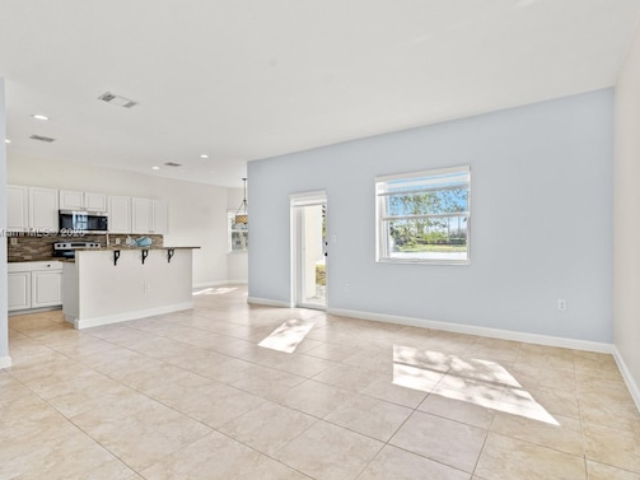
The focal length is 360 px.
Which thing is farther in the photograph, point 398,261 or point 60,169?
point 60,169

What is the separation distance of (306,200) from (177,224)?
4.09 metres

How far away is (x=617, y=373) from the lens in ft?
9.93

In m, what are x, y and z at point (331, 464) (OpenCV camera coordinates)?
(0.06, 1.18, 1.91)

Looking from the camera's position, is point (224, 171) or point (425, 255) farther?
point (224, 171)

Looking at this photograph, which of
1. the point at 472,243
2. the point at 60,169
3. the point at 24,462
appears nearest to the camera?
the point at 24,462

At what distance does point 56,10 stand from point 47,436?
8.96 ft

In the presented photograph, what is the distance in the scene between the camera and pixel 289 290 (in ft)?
20.5

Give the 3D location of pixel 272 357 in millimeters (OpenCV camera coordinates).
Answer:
(-468, 1174, 3648)

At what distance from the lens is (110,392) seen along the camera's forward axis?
2854 mm

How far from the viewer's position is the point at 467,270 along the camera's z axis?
4.34 metres

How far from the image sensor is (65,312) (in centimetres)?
542

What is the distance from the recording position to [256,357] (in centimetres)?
365

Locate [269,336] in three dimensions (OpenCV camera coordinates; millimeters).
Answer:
(-615, 1176, 4420)

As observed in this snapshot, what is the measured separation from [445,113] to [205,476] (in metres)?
4.17

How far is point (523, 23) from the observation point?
2.50 meters

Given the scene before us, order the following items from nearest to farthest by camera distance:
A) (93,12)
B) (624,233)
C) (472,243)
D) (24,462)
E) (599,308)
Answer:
(24,462) → (93,12) → (624,233) → (599,308) → (472,243)

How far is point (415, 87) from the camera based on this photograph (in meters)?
3.54

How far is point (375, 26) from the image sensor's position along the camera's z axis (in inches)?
101

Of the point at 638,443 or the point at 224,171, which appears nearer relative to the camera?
the point at 638,443

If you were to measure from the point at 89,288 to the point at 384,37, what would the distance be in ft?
16.1

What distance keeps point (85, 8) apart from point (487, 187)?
13.4 ft

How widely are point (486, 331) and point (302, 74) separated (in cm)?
350
